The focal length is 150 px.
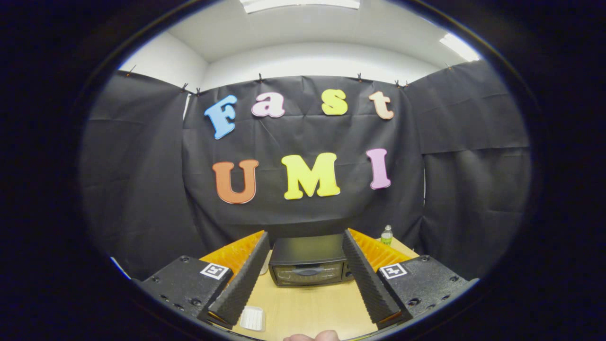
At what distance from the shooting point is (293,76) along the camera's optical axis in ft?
3.17

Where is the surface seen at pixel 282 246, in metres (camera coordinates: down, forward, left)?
(0.334, 0.588, 0.103)

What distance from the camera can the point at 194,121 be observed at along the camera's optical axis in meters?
0.89

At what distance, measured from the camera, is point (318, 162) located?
97.3 cm

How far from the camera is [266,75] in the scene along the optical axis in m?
1.00

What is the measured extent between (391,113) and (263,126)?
0.97 m

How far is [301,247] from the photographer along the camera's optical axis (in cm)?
57.3

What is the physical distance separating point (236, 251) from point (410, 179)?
1.22 metres

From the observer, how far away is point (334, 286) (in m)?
0.48

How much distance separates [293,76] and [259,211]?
117.0cm

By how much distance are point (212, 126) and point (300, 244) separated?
1.06m

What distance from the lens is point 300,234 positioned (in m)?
0.90

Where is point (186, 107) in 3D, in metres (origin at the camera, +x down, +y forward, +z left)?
(-0.656, 0.852, 0.993)

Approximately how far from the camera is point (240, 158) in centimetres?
94.4

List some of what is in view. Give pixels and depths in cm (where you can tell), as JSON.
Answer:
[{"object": "toaster oven", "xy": [309, 261], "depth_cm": 47.0}, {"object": "bottle", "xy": [386, 235], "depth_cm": 63.8}, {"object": "small white tray", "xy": [252, 317]}]
